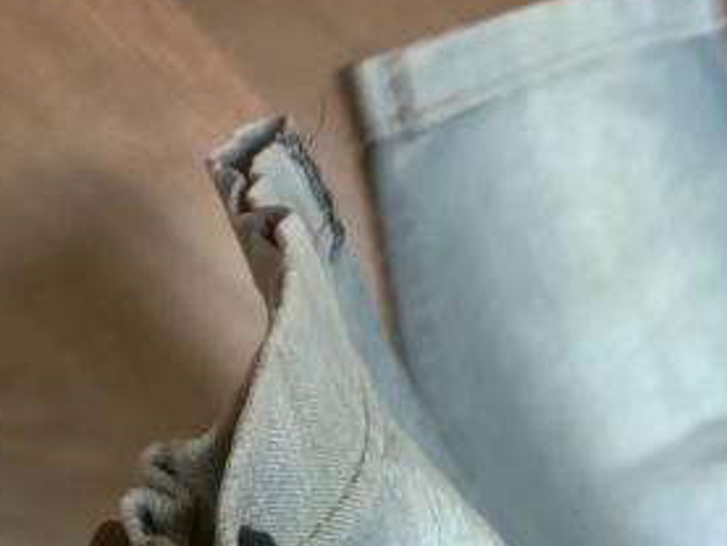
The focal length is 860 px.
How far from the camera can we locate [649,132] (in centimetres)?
43.6

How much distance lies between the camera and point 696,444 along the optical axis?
43.6cm

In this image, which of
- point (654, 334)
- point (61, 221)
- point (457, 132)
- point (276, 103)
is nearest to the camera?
point (61, 221)

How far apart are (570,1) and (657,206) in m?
0.104

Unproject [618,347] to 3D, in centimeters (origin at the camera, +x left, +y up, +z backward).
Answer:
(-11.3, -3.4, -41.9)

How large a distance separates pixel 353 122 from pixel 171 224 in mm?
93

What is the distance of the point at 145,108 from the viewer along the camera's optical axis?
34.2cm

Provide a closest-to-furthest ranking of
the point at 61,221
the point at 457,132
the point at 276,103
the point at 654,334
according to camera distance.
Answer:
the point at 61,221
the point at 276,103
the point at 457,132
the point at 654,334

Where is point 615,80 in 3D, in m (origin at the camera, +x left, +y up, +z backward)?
(-0.116, 0.091, -0.433)

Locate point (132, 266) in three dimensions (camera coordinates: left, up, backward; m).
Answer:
(0.094, 0.003, -0.338)

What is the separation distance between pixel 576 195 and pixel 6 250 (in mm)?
255

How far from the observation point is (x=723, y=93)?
459 mm

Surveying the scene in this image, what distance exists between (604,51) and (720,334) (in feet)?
0.478

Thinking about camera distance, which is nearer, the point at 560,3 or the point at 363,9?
the point at 363,9

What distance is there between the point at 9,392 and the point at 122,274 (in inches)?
2.56

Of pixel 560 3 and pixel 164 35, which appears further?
pixel 560 3

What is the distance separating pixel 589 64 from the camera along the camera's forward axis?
428 millimetres

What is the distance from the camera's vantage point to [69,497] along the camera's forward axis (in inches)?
12.81

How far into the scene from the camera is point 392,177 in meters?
0.383

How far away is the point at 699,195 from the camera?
1.450 feet

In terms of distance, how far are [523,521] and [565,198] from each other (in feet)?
0.482

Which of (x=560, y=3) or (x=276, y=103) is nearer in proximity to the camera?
(x=276, y=103)

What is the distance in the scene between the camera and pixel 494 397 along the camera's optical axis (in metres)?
0.396
